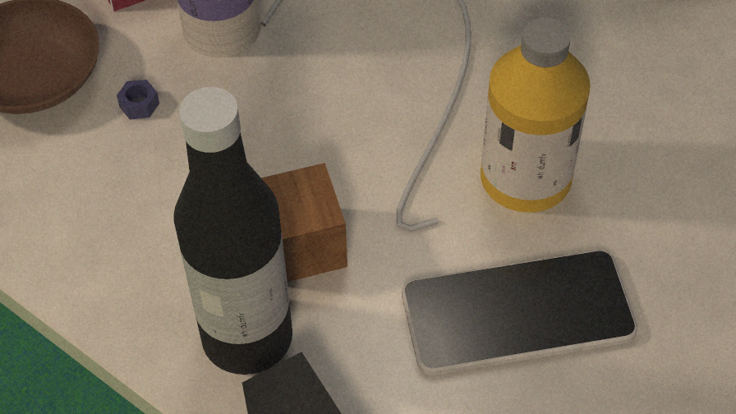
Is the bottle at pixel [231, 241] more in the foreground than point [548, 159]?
yes
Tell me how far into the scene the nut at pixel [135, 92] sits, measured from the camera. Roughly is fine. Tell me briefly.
About 0.98 m from the camera.
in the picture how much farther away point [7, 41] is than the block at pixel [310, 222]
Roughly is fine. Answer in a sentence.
It's 0.15 m deeper.
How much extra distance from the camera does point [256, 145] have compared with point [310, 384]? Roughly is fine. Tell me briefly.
by 0.16 m
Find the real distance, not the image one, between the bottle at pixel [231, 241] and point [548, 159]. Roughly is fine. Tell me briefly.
Roughly 0.25 m in a straight line.
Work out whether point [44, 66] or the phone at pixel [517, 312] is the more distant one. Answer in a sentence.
I think point [44, 66].
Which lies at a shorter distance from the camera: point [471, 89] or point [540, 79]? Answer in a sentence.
Point [540, 79] is closest.
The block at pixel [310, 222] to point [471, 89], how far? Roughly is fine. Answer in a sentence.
That's roughly 0.20 m.
